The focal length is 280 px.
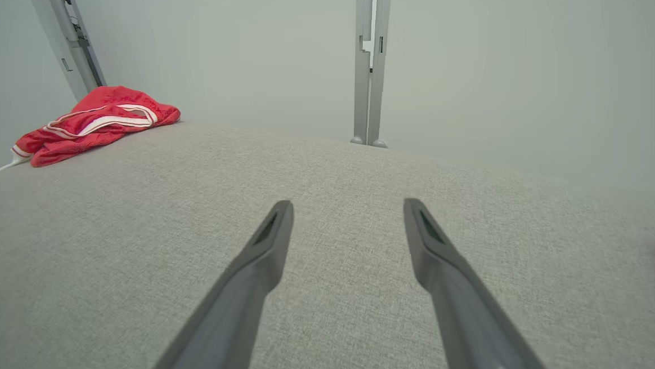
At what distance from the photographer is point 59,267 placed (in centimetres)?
25.4

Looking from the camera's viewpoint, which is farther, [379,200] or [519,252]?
[379,200]

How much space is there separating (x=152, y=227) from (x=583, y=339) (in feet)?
1.233

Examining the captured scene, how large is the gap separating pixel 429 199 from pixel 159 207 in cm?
30.2

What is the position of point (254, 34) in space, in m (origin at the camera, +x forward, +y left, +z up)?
(0.771, 0.202, 0.415)

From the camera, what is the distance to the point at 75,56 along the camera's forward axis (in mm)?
983

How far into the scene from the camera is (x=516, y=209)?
0.296 m

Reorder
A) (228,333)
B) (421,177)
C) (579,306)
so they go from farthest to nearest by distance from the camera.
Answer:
(421,177) → (579,306) → (228,333)

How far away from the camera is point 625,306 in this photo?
0.195 meters

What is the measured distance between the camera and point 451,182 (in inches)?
13.67

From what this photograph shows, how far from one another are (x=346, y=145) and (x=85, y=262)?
1.174 ft

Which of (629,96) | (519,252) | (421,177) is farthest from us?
(629,96)

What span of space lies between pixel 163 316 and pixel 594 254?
373mm

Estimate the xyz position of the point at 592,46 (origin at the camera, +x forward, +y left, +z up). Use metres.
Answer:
(0.515, -0.531, 0.277)

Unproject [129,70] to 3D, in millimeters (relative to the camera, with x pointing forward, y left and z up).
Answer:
(1002, 711, 408)

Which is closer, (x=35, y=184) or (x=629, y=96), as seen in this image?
(x=35, y=184)

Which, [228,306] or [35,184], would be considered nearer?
[228,306]

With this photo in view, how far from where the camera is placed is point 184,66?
2.991ft

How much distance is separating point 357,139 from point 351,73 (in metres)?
0.183

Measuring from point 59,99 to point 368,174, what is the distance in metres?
0.981

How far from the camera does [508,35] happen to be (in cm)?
56.0

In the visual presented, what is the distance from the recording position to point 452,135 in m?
0.708

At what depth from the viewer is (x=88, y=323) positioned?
209 mm
